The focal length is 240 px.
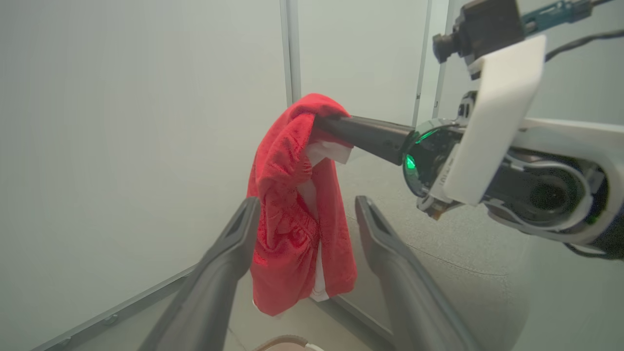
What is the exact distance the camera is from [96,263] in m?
0.560

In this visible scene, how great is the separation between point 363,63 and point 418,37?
1.734ft

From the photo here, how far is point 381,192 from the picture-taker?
553mm

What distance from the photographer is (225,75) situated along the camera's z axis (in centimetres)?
66.5

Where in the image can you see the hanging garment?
(287, 205)

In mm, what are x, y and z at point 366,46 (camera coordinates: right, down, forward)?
(250, -544, 1052)

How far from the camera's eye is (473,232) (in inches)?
16.38

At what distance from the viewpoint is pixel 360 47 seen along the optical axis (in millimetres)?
1027

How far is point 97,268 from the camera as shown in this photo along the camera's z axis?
563 mm

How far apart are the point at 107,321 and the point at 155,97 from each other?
638mm

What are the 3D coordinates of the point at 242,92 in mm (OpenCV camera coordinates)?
(-204, -228, 717)

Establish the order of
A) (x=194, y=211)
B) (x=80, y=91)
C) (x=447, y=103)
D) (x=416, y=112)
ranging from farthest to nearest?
(x=416, y=112) > (x=447, y=103) > (x=194, y=211) > (x=80, y=91)

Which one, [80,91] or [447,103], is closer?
[80,91]

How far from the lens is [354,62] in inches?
40.56

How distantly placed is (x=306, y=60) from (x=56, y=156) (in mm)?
733

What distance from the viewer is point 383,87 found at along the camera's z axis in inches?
48.85

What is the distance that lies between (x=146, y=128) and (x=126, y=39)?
0.633 feet

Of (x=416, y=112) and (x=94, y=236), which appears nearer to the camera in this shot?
(x=94, y=236)
